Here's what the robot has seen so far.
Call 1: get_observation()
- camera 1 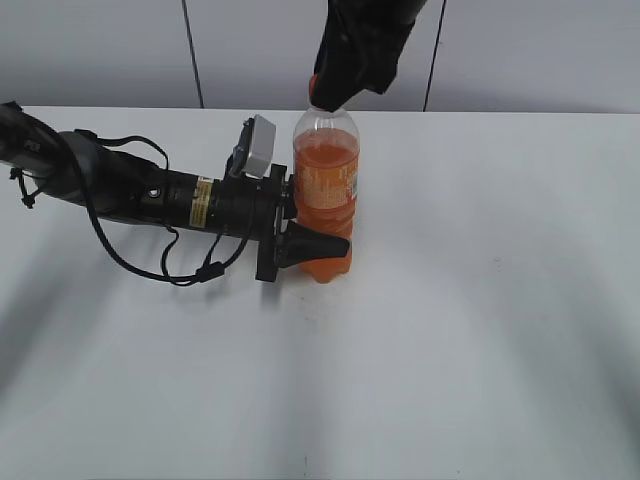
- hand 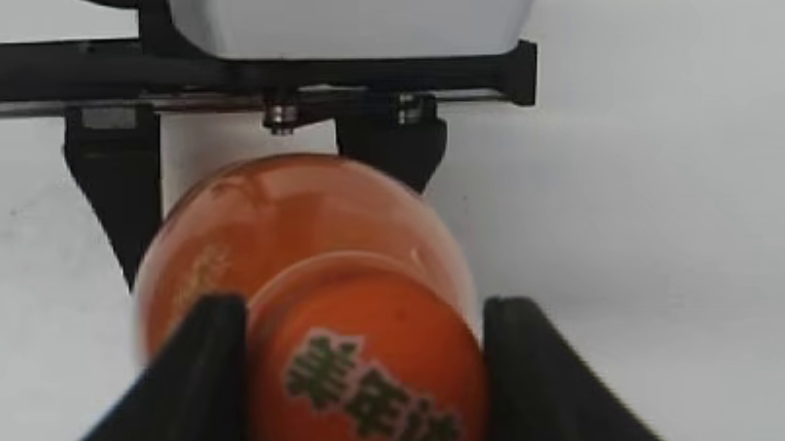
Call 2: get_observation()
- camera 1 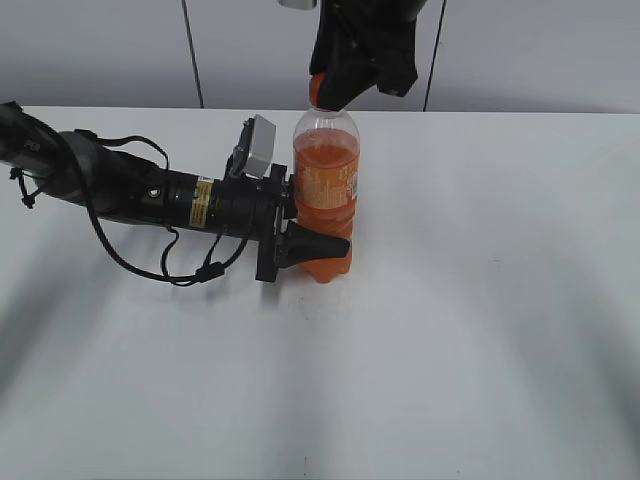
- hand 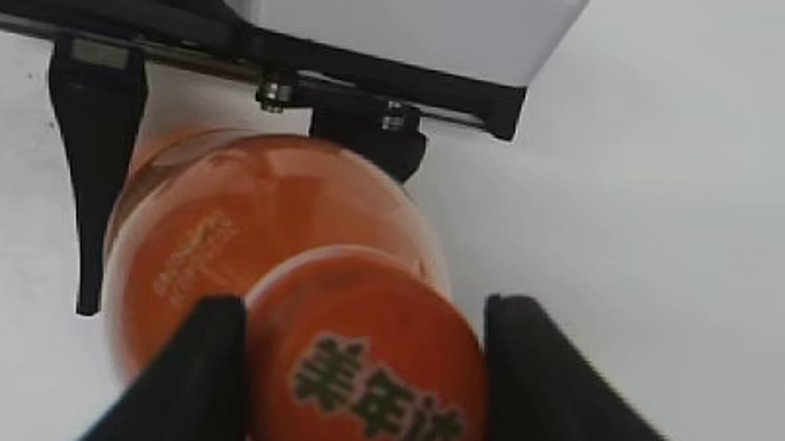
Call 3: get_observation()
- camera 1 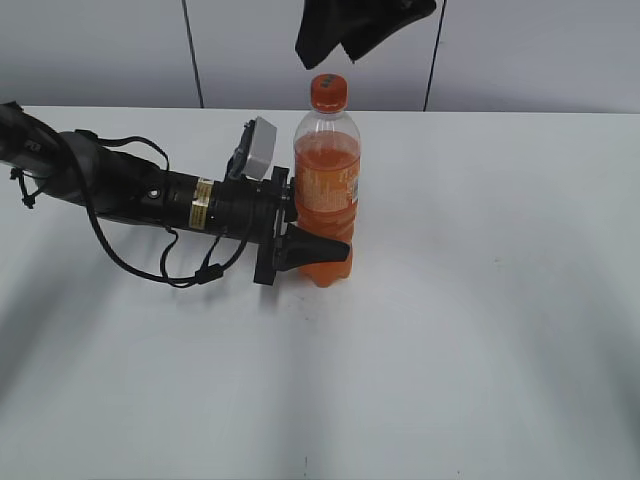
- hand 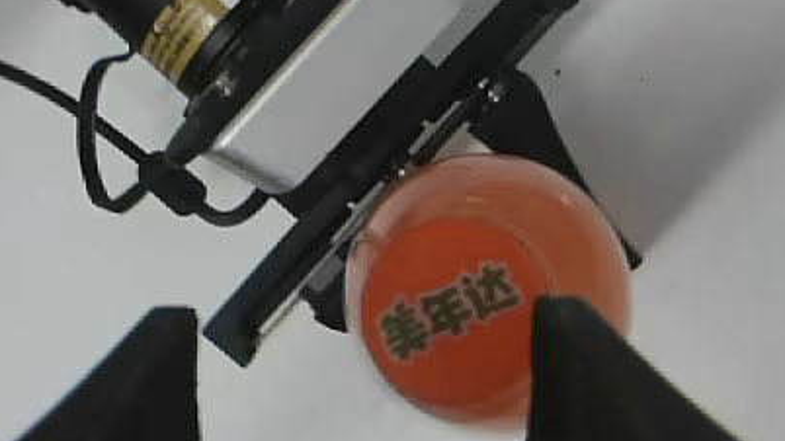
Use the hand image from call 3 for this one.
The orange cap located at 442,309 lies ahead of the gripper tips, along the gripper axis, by 0.047 metres.
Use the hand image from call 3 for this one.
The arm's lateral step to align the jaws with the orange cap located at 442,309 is 0.014 metres to the right.
